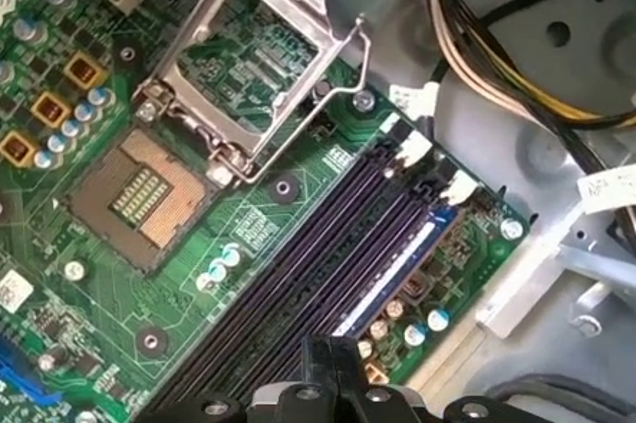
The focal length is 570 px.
Operator: A person stands opposite the camera, facing it. Is 'reach right from the open processor socket located at (139, 188)' the right advice for getting the ram located at (405, 250)?
a. no
b. yes
Robot: a.
Operator: To correct an aim that landed on the ram located at (405, 250) when the open processor socket located at (139, 188) was the target, which way in the image should it move, right or left?
a. right
b. left
Robot: b.
